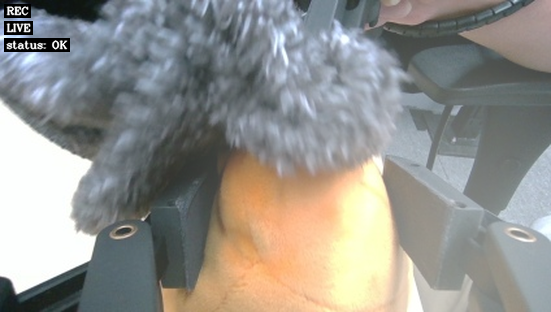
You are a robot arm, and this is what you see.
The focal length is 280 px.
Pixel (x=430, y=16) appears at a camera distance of 19.6 centimeters.
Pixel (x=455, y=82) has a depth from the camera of 27.6 centimeters.
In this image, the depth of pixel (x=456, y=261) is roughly 6.8 centimeters.
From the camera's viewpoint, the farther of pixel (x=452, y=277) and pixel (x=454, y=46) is pixel (x=454, y=46).
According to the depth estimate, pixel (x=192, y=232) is 7.1 centimeters from the camera.
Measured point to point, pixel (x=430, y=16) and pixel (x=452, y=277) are 19.1 centimeters apart.
